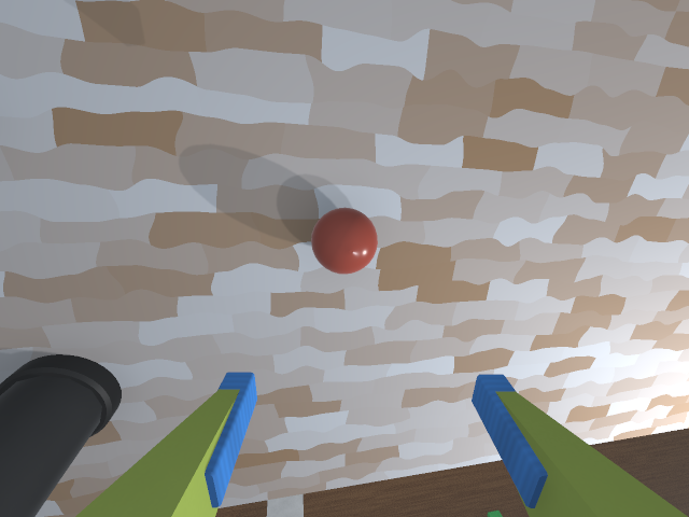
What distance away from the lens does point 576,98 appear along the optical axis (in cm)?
26.9

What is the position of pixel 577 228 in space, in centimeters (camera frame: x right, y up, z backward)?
(26.2, 3.3, -32.1)

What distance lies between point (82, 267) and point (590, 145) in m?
0.488

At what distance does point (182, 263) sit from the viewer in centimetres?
25.5

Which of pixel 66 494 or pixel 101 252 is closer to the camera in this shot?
pixel 101 252

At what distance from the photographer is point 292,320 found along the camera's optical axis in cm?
29.5

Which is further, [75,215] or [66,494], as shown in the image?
[66,494]

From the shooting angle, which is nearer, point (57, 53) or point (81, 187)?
point (57, 53)

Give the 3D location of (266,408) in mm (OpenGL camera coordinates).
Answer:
(-90, -172, -328)

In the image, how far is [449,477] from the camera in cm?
199.8

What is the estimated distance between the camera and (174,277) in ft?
0.846

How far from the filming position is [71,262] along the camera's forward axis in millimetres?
238

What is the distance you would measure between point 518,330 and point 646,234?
188 millimetres

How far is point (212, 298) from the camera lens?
27.1cm

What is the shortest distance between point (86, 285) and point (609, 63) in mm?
510

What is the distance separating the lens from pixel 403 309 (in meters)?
0.316

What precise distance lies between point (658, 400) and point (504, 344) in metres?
0.356
